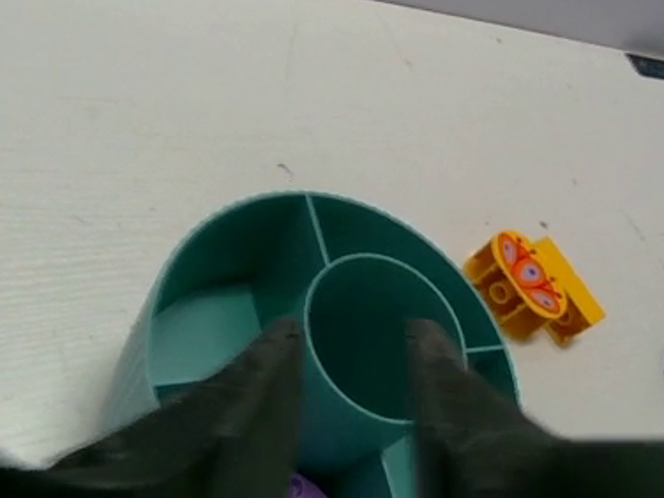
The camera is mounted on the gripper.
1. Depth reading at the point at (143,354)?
8.5 in
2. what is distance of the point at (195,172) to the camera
15.2 in
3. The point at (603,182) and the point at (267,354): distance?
20.5 in
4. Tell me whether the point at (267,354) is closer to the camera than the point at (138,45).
yes
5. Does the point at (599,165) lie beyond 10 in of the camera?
yes
